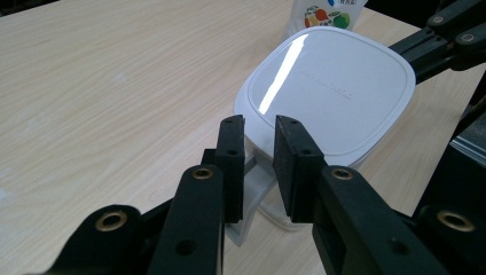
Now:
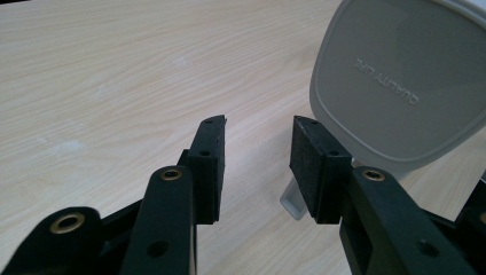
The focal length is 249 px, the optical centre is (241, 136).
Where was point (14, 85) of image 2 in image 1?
out of view
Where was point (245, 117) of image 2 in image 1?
[191, 131]
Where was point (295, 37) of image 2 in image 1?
[245, 31]
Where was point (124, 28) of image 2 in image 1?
[57, 48]
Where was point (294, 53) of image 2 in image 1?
[243, 49]
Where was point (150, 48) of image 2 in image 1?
[87, 68]
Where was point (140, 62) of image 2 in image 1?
[75, 86]
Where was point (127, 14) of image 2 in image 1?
[61, 32]
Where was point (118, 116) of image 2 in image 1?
[51, 152]
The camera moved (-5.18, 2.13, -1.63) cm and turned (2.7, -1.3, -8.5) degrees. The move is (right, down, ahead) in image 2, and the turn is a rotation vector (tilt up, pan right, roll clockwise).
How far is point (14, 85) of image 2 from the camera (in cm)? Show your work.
Match in image 1: out of view, so can't triangulate
Estimated depth: about 26.9 cm
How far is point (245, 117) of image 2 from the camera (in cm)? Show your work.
Match in image 1: (191, 131)
Lens distortion: small
Without the rotation = (191, 131) rotated by (-2.7, 1.3, 8.5) degrees = (197, 136)
Parallax in x = 197 - 245 = -48 px
Pixels from centre = 197 - 241 = -44 px
Depth = (focal length * move right - pixels from centre * move ahead) / parallax = (249 * (-5.18) - (-44) * (-1.63)) / (-48) = (-1289.82 - 71.72) / (-48) = -1361.54 / (-48) = 28.4 cm
